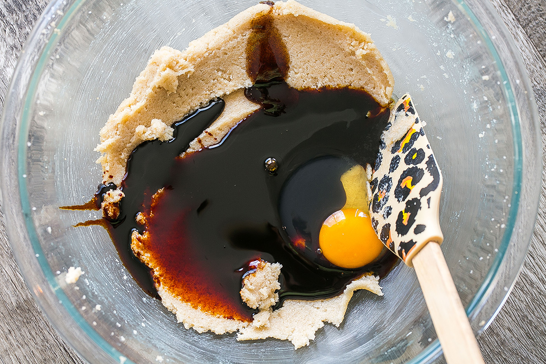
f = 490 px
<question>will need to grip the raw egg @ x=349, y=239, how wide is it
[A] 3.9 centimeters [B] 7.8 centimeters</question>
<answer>A</answer>
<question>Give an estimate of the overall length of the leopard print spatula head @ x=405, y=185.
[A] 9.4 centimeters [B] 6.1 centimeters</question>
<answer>A</answer>
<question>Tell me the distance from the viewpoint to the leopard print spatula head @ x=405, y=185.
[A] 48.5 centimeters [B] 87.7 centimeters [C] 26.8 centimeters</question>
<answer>C</answer>
